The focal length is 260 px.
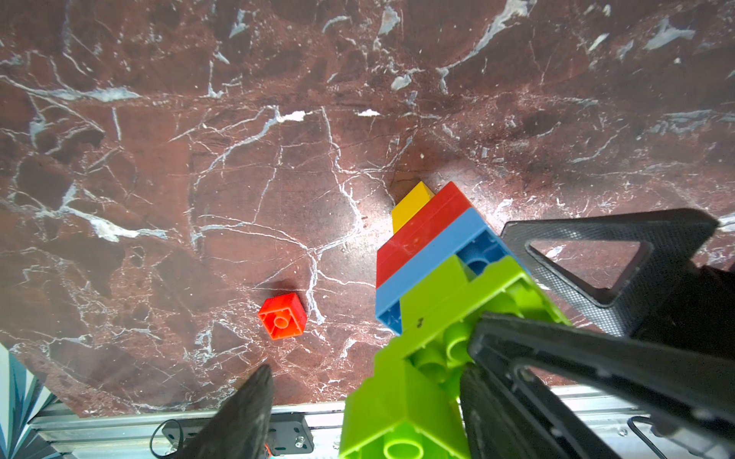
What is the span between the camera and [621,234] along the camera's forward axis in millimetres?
122

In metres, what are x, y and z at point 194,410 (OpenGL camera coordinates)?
(-0.231, -0.227, -0.342)

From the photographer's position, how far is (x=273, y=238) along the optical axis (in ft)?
0.736

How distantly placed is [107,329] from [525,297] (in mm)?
401

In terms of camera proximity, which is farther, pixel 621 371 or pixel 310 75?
pixel 310 75

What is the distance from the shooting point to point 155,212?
0.219m

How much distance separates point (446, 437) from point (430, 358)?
0.022 m

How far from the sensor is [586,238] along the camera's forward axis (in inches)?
5.15

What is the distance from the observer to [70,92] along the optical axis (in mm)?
182

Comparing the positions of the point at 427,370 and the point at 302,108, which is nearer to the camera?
the point at 427,370

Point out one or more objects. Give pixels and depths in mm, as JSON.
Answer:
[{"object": "loose red lego brick", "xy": [282, 317], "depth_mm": 232}, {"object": "green leaves", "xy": [402, 397], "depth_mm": 82}]

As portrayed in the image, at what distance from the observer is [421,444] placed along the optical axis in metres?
0.085

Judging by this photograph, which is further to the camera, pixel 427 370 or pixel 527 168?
pixel 527 168

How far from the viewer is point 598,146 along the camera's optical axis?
0.592 ft

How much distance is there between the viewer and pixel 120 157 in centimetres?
20.0

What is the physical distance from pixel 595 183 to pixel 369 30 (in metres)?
0.190

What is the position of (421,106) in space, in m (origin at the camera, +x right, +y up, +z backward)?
(0.037, 0.078, -0.175)

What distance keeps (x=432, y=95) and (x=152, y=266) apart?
0.926ft
